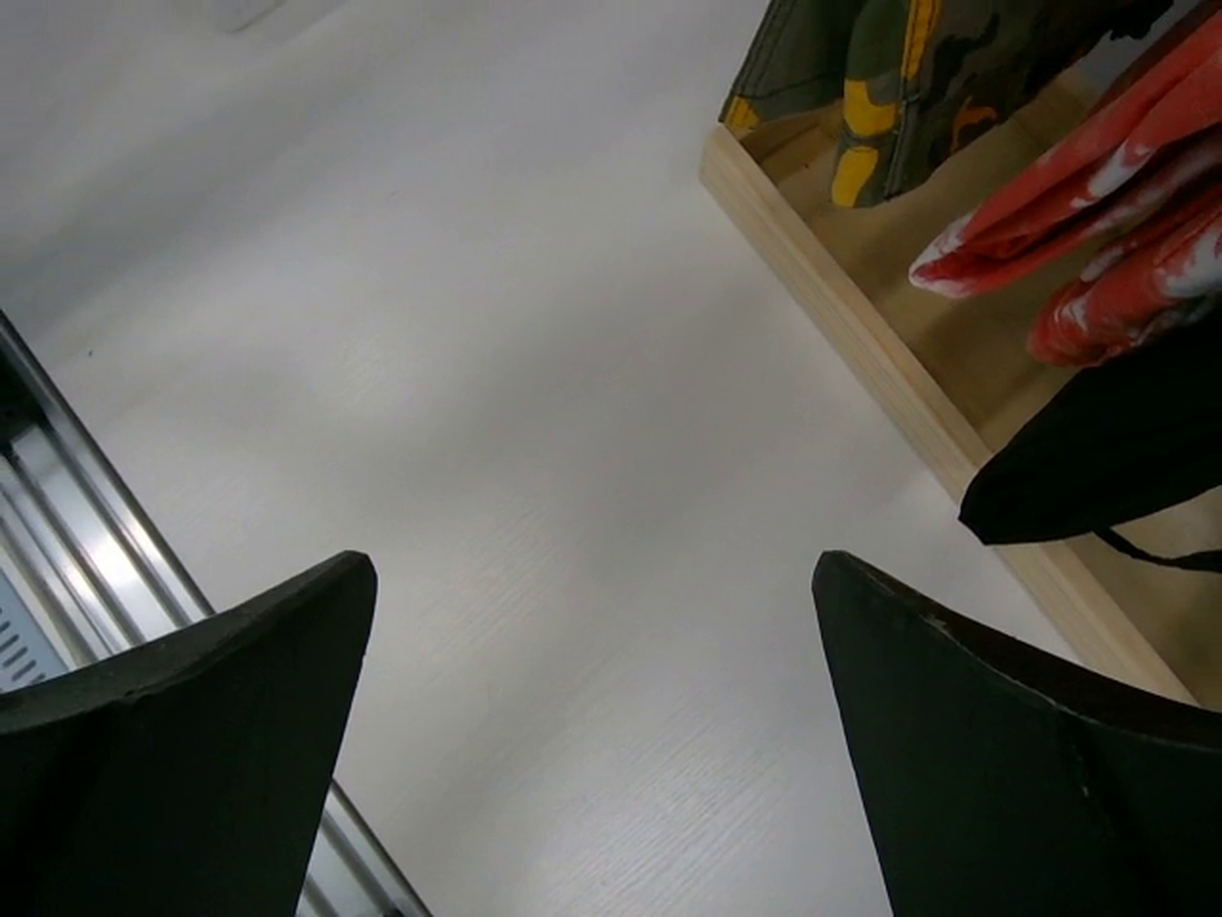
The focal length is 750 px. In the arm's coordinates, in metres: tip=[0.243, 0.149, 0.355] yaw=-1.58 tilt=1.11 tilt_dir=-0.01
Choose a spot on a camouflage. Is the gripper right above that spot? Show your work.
Camouflage: pixel (905, 96)
Going straight down, the gripper lands at: (598, 619)
Gap right in the image ≈ 0.136 m
Gap up in the image ≈ 0.220 m
Image right, in the arm's axes = (cos(yaw), sin(yaw)) = (cos(-1.58), sin(-1.58)) = (-0.009, -1.000)
Image up, in the arm's axes = (-sin(yaw), cos(yaw)) = (1.000, -0.009)
Move = gap right * image right + gap up * image up = 0.136 * (-0.009, -1.000) + 0.220 * (1.000, -0.009) = (0.219, -0.138) m
Goal = tip + move = (0.243, 0.149) + (0.219, -0.138) = (0.462, 0.011) m
Distance to move = sqrt(0.219^2 + (-0.138)^2) = 0.259 m
Lined up (within 0.02 m)? 0.259 >= 0.02, so no
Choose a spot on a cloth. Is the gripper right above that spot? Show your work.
Cloth: pixel (1142, 161)
Going straight down, the gripper lands at: (598, 619)
Gap right in the image ≈ 0.170 m
Gap up in the image ≈ 0.131 m
Image right, in the arm's axes = (cos(yaw), sin(yaw)) = (cos(-1.58), sin(-1.58)) = (-0.009, -1.000)
Image up, in the arm's axes = (-sin(yaw), cos(yaw)) = (1.000, -0.009)
Move = gap right * image right + gap up * image up = 0.170 * (-0.009, -1.000) + 0.131 * (1.000, -0.009) = (0.129, -0.171) m
Goal = tip + move = (0.243, 0.149) + (0.129, -0.171) = (0.372, -0.022) m
Distance to move = sqrt(0.129^2 + (-0.171)^2) = 0.214 m
Lined up (within 0.02 m)? 0.214 >= 0.02, so no
